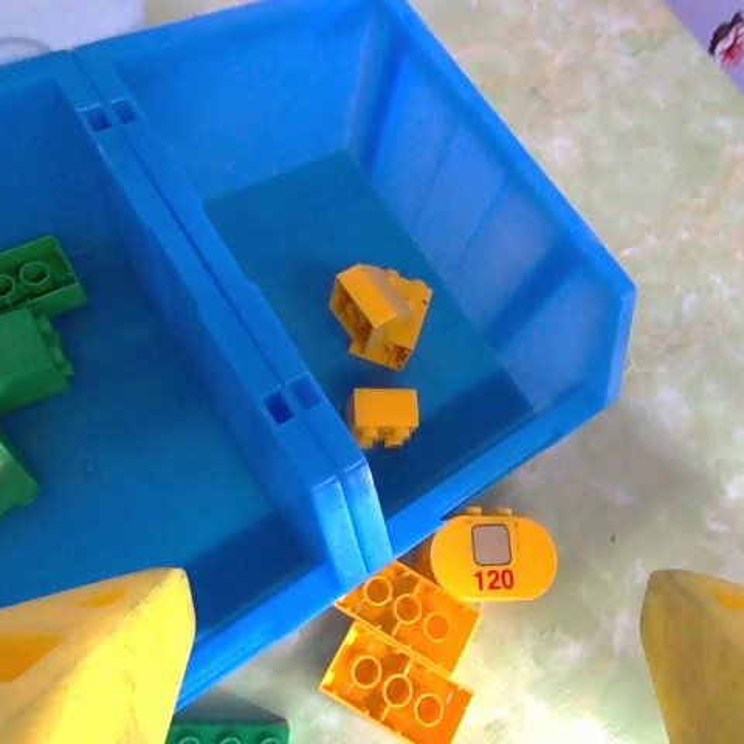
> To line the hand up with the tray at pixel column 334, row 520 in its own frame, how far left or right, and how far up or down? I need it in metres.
left by 0.029 metres / down by 0.078 metres
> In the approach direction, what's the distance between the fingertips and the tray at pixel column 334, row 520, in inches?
3.6 inches
